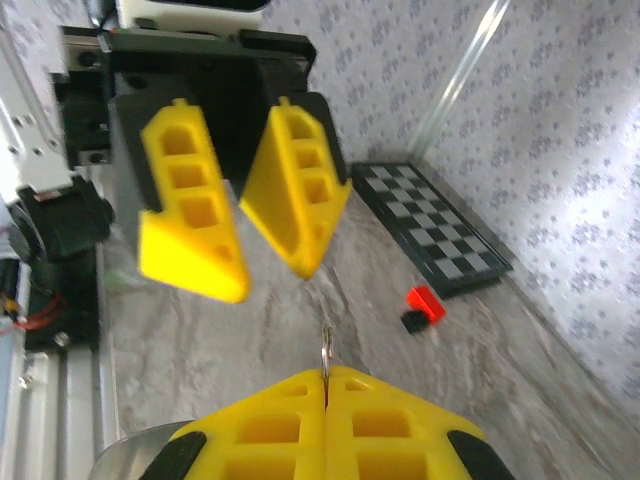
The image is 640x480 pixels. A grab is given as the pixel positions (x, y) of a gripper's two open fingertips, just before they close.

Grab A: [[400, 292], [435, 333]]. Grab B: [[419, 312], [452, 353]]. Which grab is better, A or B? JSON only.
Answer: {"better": "A", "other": "finger_hits_object"}

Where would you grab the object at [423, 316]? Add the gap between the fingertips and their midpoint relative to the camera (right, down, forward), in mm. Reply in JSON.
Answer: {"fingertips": [[400, 293], [436, 333]], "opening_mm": 85, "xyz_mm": [156, 116, 631]}

